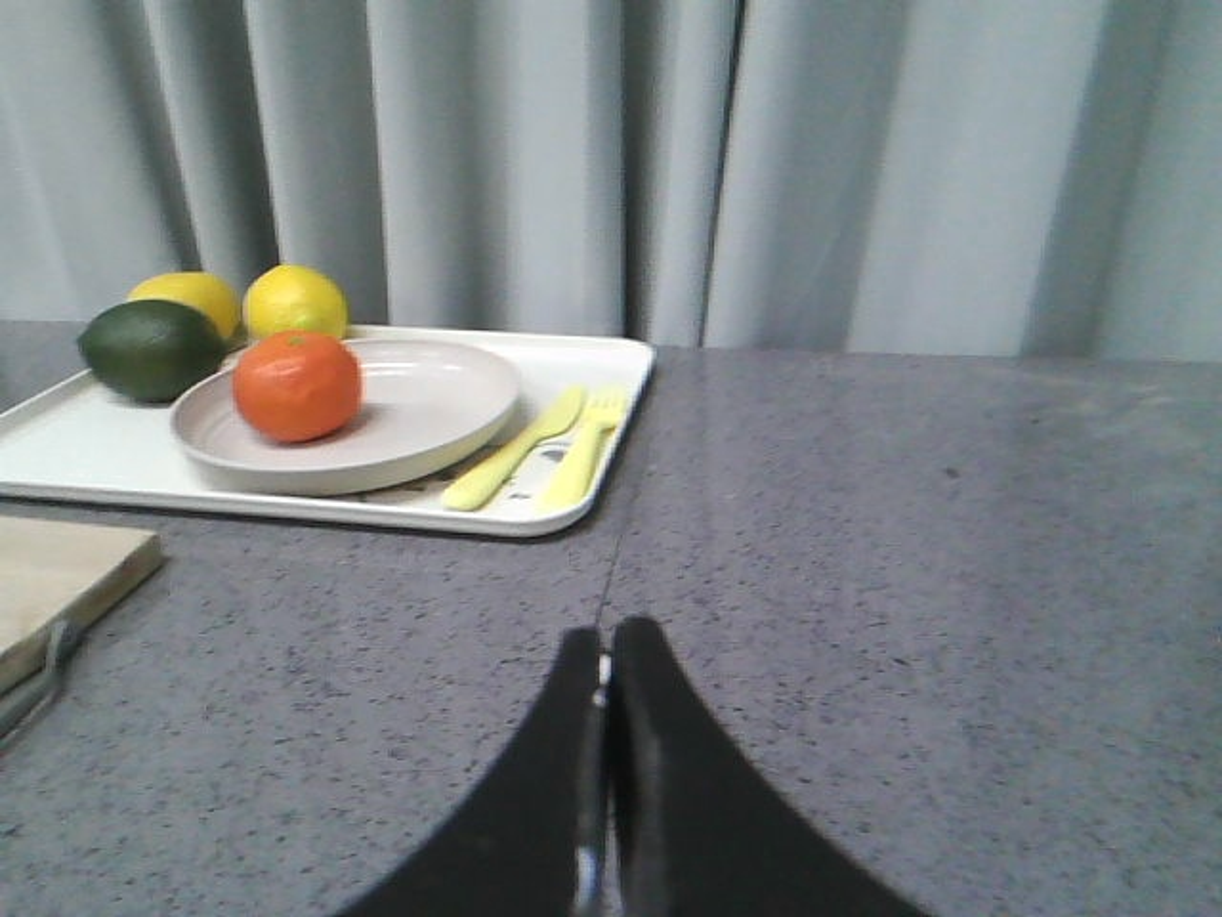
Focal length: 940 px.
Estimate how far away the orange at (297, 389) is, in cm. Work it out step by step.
Actual size ≈ 6.5 cm
Edges: (297, 331), (297, 442)
Size in the image = 442 − 331 = 111 px
Depth = focal length × actual size / size in the image = 940 × 6.5 / 111 = 55.0 cm
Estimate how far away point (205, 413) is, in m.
0.56
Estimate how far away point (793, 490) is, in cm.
50.6
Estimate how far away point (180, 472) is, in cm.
52.7
